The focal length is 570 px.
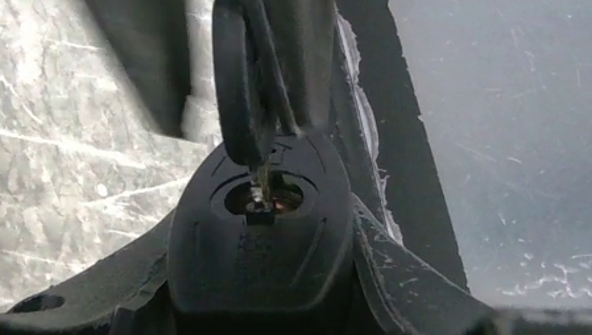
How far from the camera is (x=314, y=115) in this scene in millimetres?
85

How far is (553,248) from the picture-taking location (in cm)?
47.8

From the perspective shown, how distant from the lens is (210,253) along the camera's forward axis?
0.087 meters

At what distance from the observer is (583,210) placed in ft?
1.625

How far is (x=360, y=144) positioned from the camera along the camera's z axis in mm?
453

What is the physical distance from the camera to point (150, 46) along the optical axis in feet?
0.269

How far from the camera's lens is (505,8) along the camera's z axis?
527mm

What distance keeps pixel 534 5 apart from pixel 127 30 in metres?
0.546

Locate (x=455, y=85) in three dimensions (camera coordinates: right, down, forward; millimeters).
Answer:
(139, -72, 491)

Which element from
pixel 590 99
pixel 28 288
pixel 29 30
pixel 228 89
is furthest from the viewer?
pixel 590 99

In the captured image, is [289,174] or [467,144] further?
[467,144]

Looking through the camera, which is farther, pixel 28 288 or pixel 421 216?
pixel 421 216

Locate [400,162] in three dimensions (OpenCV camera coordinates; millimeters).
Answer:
(84, -4, 458)

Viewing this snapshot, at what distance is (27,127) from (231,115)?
0.358m

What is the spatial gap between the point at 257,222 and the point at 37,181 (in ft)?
1.117

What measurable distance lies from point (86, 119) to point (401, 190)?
24.3 cm

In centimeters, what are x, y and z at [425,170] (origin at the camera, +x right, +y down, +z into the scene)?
(10.5, 0.2, 46.2)

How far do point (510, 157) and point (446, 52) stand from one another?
10.8cm

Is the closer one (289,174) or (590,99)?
(289,174)

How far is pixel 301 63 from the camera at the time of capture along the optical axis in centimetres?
7.7

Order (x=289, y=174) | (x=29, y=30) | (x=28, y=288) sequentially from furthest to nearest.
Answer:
(x=29, y=30) > (x=28, y=288) > (x=289, y=174)

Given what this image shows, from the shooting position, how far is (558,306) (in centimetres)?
46.6

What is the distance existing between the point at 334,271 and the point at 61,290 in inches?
1.56
